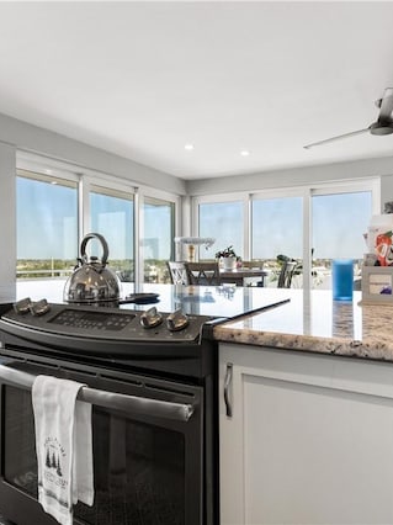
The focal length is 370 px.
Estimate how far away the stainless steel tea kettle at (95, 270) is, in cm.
128.1
